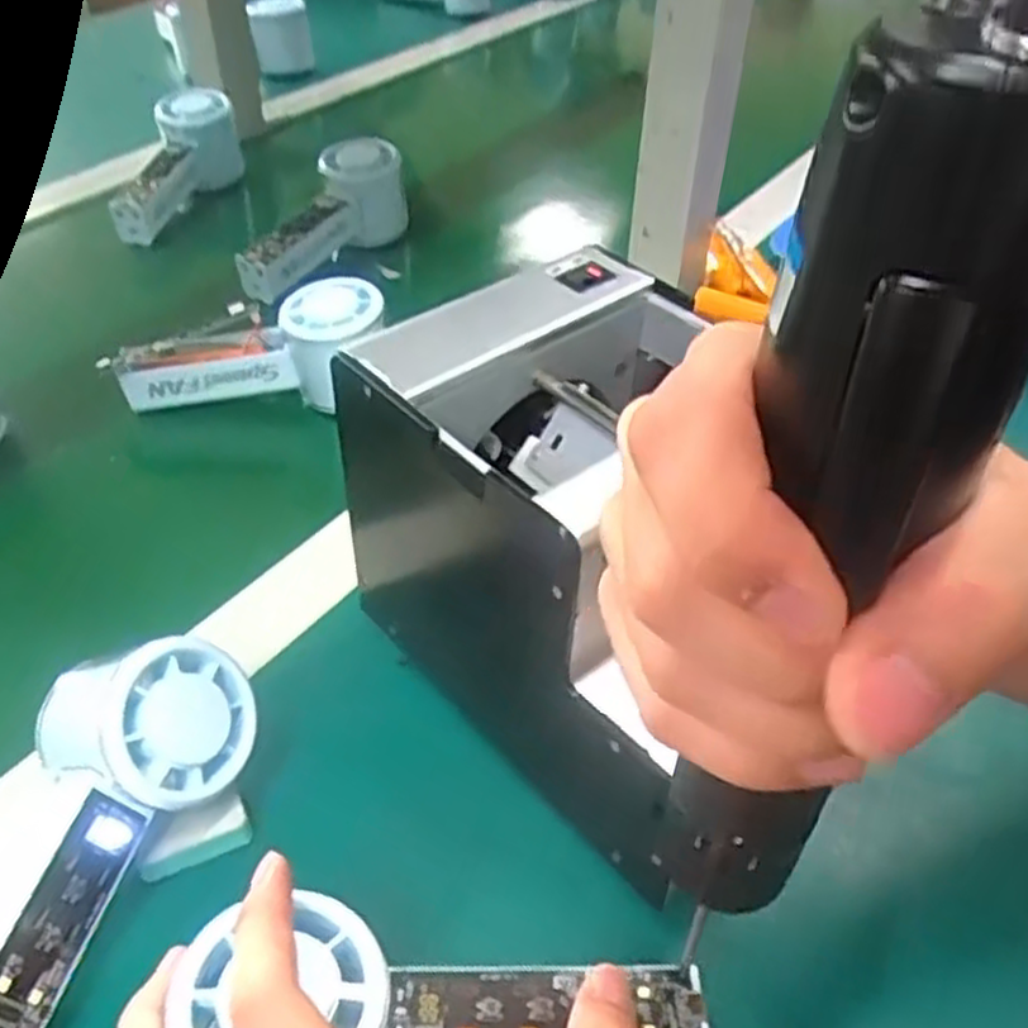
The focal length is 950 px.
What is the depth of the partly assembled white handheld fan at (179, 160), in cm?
71.8
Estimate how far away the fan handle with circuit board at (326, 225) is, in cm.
65.9
